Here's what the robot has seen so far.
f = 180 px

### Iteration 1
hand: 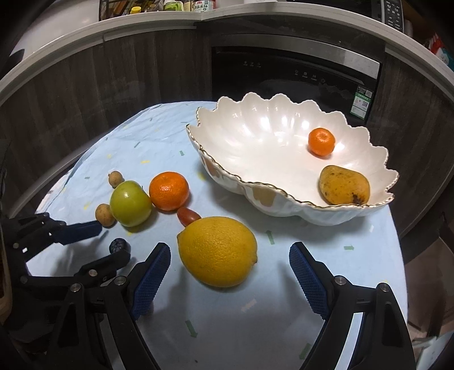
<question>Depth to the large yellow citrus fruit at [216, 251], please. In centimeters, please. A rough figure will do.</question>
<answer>11</answer>
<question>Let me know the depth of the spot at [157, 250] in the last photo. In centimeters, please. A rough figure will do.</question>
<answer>10</answer>

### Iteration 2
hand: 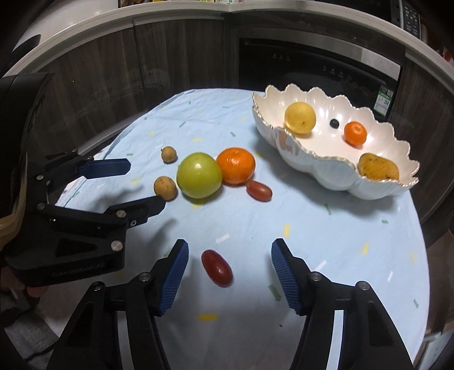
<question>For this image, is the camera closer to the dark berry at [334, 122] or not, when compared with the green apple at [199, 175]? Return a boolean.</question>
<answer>False</answer>

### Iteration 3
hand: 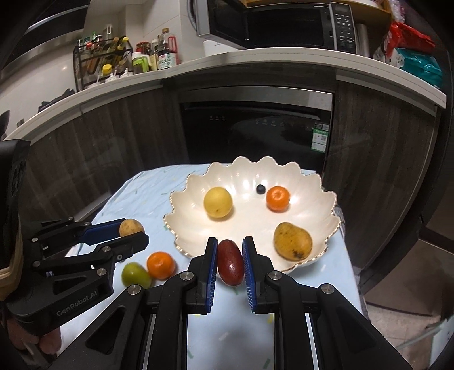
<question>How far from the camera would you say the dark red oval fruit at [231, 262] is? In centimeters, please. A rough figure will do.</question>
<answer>10</answer>
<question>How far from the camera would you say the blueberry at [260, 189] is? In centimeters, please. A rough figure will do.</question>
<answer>38</answer>
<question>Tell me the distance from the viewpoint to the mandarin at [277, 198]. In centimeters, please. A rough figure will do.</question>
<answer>32</answer>
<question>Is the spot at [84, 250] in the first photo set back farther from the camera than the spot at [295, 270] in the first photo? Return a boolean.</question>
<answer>True</answer>
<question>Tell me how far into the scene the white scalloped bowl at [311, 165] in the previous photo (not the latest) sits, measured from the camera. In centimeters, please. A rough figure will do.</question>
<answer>16</answer>

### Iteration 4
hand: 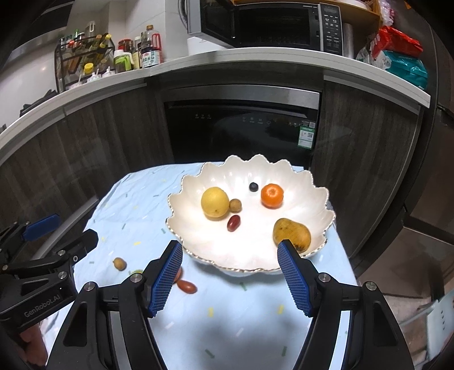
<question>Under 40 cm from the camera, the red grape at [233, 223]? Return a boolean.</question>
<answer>True</answer>
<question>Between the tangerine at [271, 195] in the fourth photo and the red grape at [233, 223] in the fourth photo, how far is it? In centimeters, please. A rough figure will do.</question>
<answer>9</answer>
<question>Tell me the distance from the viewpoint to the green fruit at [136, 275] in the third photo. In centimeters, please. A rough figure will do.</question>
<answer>20</answer>
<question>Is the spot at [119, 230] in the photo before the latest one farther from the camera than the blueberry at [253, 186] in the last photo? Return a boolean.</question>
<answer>False</answer>
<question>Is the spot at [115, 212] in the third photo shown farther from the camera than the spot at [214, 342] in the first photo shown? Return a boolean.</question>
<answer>True</answer>
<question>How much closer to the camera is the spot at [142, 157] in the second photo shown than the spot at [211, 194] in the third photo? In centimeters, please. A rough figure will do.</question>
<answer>7</answer>
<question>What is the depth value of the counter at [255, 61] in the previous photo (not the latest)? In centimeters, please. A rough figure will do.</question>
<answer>38</answer>
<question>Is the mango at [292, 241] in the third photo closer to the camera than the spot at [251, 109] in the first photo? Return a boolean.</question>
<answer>True</answer>
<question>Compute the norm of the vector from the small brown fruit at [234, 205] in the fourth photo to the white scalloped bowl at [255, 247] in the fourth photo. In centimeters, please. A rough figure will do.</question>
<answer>9</answer>
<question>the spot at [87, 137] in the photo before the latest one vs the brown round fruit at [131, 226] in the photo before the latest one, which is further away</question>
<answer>spot at [87, 137] in the photo before the latest one</answer>
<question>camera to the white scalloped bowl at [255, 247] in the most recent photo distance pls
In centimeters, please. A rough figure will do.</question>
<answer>28</answer>
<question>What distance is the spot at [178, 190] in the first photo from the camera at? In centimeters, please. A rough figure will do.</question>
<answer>18</answer>
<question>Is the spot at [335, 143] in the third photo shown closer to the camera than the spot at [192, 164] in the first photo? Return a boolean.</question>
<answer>False</answer>
